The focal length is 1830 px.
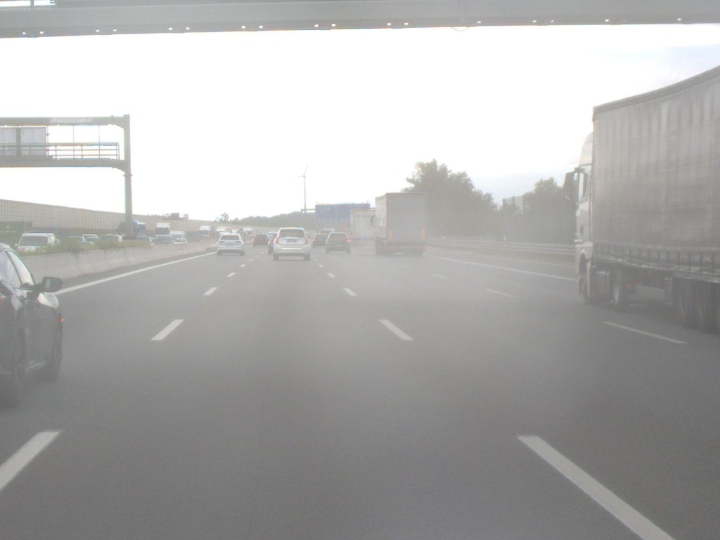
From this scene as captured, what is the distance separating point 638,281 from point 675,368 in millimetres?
13775

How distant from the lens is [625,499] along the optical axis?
10643 mm

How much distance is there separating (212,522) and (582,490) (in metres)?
2.40

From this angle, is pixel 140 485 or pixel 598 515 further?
pixel 140 485

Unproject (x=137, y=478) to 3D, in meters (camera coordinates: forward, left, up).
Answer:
(11.44, 1.39, -1.30)

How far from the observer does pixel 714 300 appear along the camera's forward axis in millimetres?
28497

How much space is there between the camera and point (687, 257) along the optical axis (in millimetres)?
29822

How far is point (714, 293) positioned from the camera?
28.4 metres

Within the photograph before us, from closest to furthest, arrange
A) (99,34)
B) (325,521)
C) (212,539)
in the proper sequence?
(212,539), (325,521), (99,34)

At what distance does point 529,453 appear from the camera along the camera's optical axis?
12.7 m

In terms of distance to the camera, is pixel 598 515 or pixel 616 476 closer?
pixel 598 515

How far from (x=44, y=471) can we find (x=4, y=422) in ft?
8.26

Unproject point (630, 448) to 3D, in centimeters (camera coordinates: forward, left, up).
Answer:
(1313, -193, -127)

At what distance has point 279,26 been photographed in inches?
1433

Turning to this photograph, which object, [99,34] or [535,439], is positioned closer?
[535,439]

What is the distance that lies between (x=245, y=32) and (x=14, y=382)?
25.1 meters

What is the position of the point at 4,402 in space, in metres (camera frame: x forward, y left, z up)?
(13.79, 2.69, -1.00)

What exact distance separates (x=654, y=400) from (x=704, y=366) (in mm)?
4371

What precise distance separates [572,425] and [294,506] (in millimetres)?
4865

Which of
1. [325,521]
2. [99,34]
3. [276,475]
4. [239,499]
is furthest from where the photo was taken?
[99,34]

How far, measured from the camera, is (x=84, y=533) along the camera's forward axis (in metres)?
9.13

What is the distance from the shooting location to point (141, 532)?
9.28 m

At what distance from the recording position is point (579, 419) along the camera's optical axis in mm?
15076
